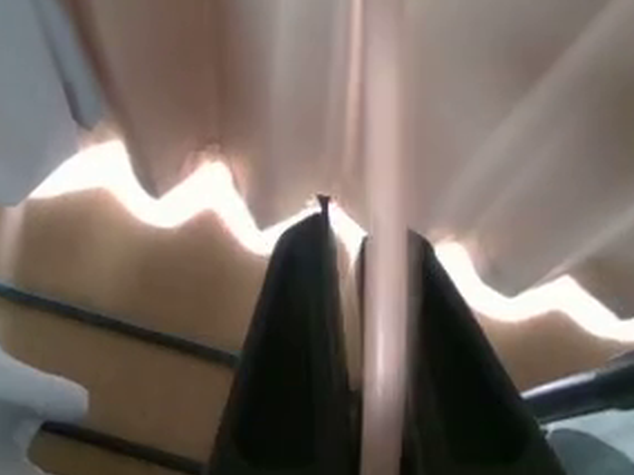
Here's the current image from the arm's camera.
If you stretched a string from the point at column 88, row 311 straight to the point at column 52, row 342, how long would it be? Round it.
7 centimetres
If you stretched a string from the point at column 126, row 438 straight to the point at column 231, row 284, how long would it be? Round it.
27 centimetres
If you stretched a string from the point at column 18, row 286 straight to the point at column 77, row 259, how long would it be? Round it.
9 centimetres
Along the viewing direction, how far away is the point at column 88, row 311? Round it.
104 centimetres
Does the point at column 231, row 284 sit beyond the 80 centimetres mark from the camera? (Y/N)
Y
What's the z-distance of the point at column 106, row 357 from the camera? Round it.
103 centimetres
